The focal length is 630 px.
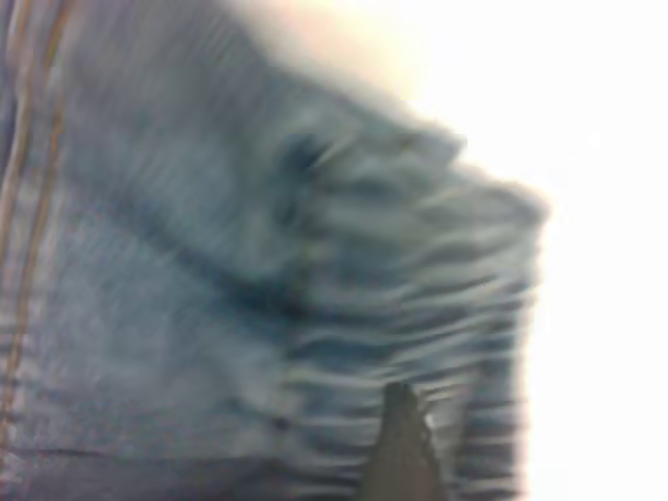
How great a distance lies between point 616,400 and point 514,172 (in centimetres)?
9.7

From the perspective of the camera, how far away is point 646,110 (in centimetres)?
21.4

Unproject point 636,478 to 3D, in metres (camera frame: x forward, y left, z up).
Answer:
(0.247, -0.119, -0.086)

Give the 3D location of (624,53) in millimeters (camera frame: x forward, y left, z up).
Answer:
(206, -95, 65)

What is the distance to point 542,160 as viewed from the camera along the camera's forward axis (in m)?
0.21

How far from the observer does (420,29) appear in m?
0.18

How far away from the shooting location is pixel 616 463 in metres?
0.24

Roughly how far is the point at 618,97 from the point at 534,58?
0.03 m

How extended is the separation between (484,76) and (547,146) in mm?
32

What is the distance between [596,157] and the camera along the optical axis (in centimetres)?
21.2

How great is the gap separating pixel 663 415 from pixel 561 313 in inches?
2.84

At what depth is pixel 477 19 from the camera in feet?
0.61

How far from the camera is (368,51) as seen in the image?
181mm

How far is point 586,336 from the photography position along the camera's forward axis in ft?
0.74

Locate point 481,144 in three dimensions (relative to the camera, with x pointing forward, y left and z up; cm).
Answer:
(19.8, -4.8, 3.5)

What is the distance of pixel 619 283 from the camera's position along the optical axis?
22.5cm

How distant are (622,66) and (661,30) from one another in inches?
0.63

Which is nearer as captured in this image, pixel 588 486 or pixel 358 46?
pixel 358 46

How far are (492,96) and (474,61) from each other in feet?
0.04
